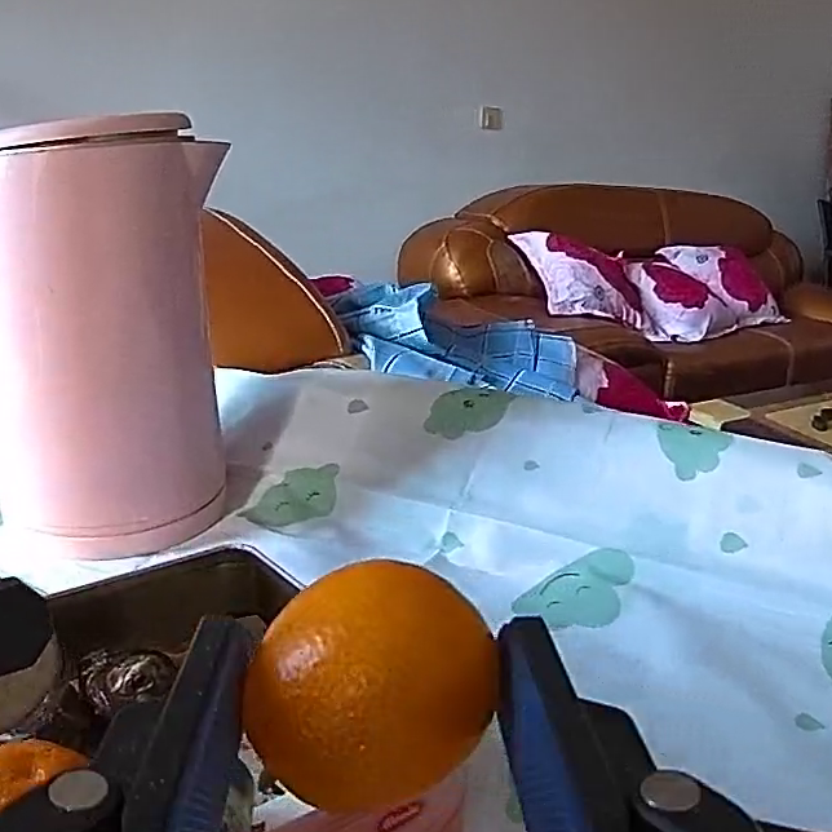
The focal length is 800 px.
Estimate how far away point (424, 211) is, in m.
2.86
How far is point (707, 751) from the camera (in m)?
0.27
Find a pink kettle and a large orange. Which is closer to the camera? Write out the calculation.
Pink kettle: pixel (94, 410), depth ≈ 38.7 cm
Large orange: pixel (374, 677), depth ≈ 10.5 cm
Depths: 10.5 < 38.7
Closer to the camera: large orange
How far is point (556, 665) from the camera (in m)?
0.10
